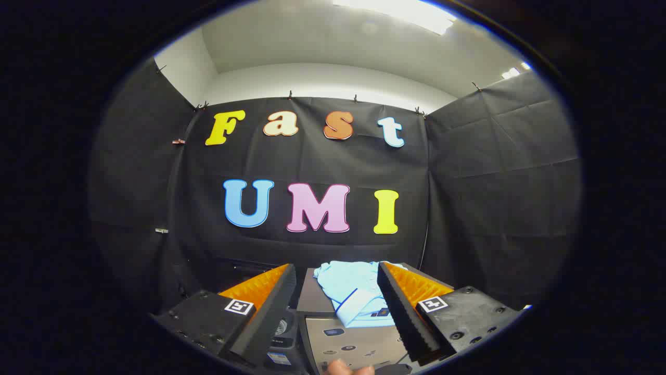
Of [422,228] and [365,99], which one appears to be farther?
[365,99]

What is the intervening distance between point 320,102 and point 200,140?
0.95 meters

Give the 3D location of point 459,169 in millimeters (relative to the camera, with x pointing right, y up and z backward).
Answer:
(751, 182, -840)

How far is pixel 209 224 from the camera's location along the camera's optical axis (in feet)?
2.72

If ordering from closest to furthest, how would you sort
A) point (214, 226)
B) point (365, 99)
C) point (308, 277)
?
point (308, 277) < point (214, 226) < point (365, 99)

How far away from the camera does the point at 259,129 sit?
965 mm

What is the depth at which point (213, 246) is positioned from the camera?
81.2 cm

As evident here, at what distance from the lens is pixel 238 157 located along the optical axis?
91.9 centimetres

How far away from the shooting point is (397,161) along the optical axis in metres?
1.07

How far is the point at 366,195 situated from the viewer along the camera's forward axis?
1.01 meters

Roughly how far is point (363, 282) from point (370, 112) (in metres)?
1.19

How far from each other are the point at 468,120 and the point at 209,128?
179.5 centimetres

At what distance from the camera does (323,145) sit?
3.332ft

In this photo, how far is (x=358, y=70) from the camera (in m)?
1.50

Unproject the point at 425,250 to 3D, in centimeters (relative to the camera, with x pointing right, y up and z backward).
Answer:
(61.0, -44.5, -101.2)

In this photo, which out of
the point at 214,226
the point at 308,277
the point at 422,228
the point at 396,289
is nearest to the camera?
the point at 396,289

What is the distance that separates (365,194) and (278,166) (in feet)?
1.81

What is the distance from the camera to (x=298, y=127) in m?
1.01

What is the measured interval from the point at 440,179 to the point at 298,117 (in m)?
1.06

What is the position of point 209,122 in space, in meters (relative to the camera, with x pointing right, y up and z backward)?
(-0.971, 0.631, -0.907)

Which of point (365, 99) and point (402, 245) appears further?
point (365, 99)

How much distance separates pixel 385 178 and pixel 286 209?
638 mm
